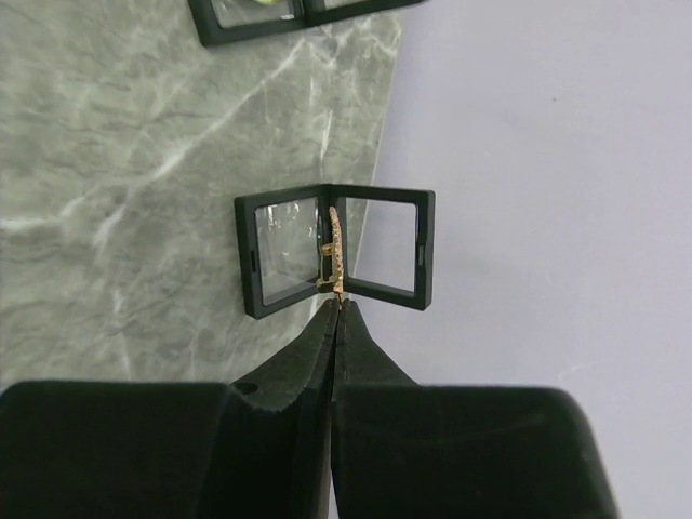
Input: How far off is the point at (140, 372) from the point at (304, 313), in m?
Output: about 0.111m
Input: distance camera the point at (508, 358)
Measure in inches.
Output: about 11.7in
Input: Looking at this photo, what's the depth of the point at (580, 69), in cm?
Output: about 29.0cm
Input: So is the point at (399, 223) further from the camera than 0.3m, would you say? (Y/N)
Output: Y
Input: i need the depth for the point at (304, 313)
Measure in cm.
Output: about 28.5cm
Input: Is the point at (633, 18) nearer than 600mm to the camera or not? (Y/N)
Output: Y
